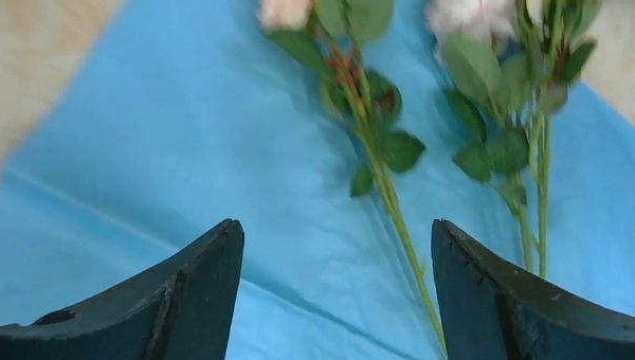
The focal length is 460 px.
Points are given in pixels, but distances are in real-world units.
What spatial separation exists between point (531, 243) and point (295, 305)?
0.194m

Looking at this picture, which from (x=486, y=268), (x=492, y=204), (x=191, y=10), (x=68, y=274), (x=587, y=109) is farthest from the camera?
(x=587, y=109)

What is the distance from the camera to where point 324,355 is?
0.298m

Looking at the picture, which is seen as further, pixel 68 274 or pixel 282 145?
pixel 282 145

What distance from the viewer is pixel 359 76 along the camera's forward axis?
11.89 inches

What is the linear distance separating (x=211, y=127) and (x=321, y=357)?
0.536 feet

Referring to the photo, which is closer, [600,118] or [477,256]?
[477,256]

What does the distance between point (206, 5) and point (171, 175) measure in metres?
0.114

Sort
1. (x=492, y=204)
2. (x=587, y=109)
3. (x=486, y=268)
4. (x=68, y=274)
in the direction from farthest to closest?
(x=587, y=109) > (x=492, y=204) > (x=68, y=274) > (x=486, y=268)

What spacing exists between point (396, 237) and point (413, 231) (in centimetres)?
1.5

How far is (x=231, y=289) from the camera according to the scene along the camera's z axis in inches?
5.31

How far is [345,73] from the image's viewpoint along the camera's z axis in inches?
11.68

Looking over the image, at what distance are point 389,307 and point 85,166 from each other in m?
0.213

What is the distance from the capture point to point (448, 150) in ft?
1.129

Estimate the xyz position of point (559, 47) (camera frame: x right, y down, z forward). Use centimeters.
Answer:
(17.0, -9.3, 31.0)

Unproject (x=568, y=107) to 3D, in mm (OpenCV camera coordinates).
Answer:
(217, -63, 383)

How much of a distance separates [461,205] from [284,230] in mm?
138

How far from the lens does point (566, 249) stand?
36.8cm

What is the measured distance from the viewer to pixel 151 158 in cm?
28.1

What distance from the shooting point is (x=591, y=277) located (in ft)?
1.221

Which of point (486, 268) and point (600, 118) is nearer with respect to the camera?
point (486, 268)

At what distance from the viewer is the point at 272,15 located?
278 millimetres

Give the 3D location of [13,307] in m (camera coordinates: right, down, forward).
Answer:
(-0.164, 0.069, 0.252)
